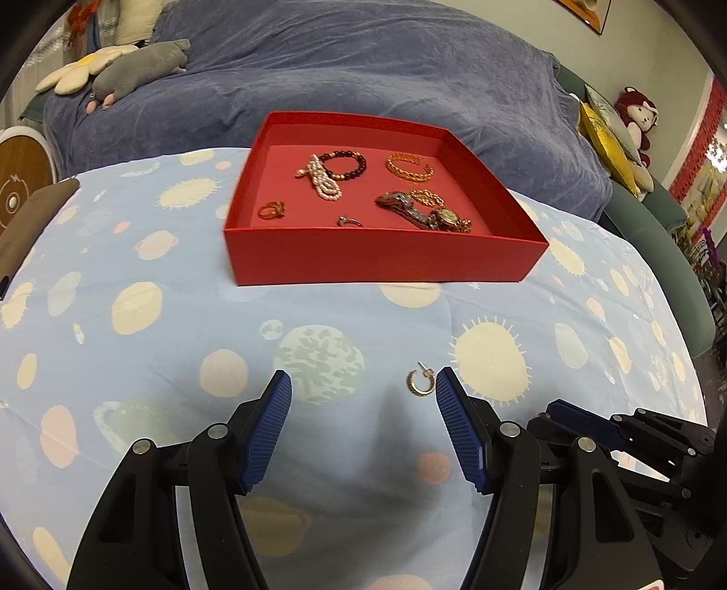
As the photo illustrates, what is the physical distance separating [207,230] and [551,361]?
30.1 cm

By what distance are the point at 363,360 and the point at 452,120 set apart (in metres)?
0.771

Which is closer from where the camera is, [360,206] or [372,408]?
[372,408]

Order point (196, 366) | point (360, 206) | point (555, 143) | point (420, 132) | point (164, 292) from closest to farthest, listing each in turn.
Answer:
point (196, 366)
point (164, 292)
point (360, 206)
point (420, 132)
point (555, 143)

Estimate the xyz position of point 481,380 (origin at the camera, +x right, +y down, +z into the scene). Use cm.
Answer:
(7.6, 4.9, 16.9)

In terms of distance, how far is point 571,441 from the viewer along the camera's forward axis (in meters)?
0.101

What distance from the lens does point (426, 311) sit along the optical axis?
192 millimetres

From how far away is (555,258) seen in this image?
0.917ft

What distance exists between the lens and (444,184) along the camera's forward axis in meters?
0.311

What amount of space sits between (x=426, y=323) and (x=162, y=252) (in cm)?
21.0

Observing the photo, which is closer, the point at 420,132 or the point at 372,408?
the point at 372,408

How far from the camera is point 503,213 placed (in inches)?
9.63

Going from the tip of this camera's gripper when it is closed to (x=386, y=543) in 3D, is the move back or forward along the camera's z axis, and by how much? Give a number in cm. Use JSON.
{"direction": "back", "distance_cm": 2.8}

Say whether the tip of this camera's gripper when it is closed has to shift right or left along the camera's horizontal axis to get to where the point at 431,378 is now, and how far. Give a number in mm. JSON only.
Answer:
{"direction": "right", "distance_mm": 40}

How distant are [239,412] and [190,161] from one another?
1.071 feet

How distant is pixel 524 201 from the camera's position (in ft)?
1.161

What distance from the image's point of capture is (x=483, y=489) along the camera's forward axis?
6.2 centimetres

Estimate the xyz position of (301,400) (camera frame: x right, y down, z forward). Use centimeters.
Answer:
(-3.4, 5.1, 14.2)

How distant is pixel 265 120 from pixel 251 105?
0.473 meters

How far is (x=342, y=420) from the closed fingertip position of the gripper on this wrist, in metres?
0.030

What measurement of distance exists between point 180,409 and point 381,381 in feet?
0.380

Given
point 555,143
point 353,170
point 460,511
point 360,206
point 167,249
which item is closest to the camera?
point 460,511

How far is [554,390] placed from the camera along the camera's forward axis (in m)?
0.173

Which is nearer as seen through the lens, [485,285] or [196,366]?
[196,366]

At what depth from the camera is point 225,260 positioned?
187 mm

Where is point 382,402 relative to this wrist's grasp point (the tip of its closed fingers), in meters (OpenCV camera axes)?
(0.010, 0.019, 0.019)

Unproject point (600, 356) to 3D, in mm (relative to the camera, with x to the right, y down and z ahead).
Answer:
(232, 51, 203)
